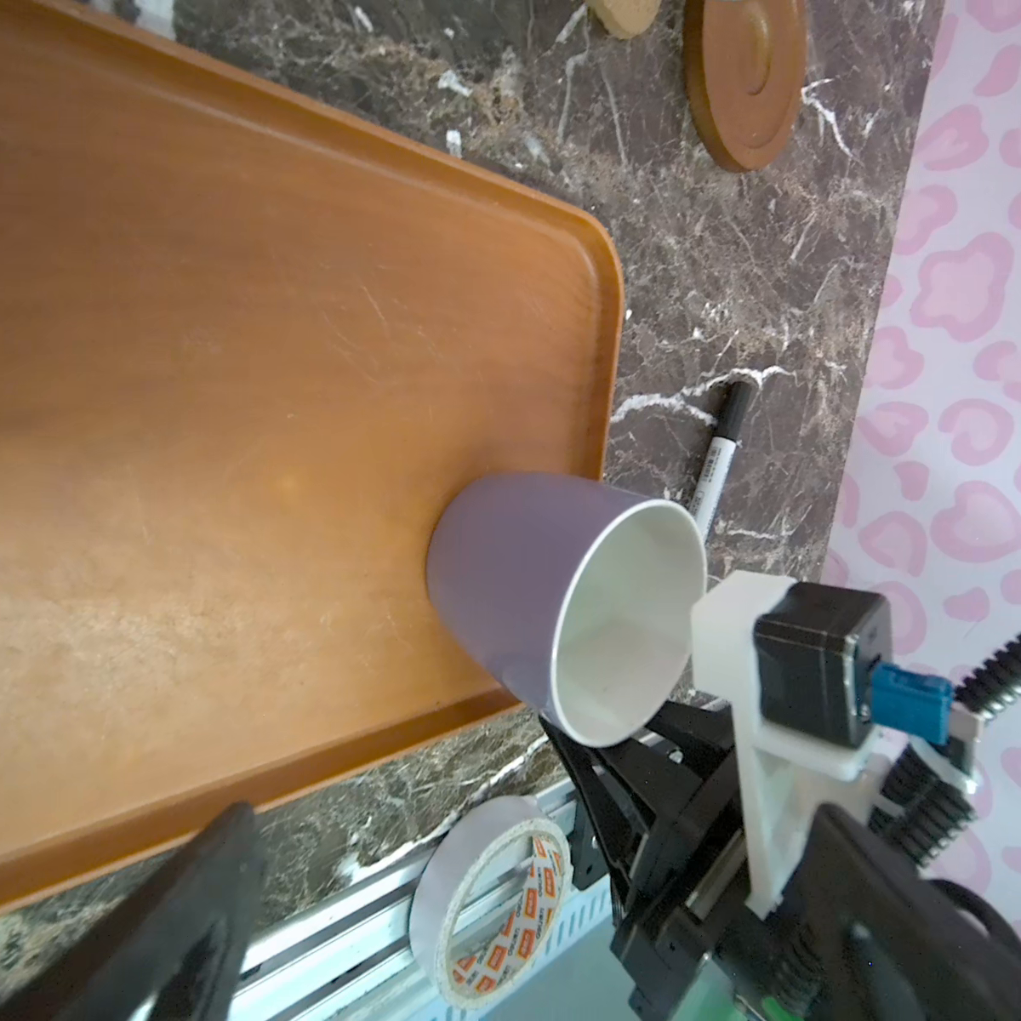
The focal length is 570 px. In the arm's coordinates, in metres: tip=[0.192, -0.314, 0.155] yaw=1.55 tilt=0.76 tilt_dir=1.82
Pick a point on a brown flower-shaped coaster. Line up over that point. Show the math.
Brown flower-shaped coaster: at (744, 37)
Going straight down, the gripper lands at: (236, 576)
Offset right in the picture ≈ 0.282 m
Offset up in the picture ≈ 0.219 m
Picture right, in the arm's axes = (cos(yaw), sin(yaw)) = (cos(1.55), sin(1.55)) = (0.021, 1.000)
Picture up, in the arm's axes = (-sin(yaw), cos(yaw)) = (-1.000, 0.021)
Move = offset right × picture right + offset up × picture up = 0.282 × (0.021, 1.000) + 0.219 × (-1.000, 0.021) = (-0.213, 0.287) m
Goal = tip + move = (0.192, -0.314) + (-0.213, 0.287) = (-0.021, -0.027) m
Length of the move = √((-0.213)² + 0.287²) = 0.357 m
Lined up before the move (within 0.02 m)? 0.357 ≥ 0.02, so no
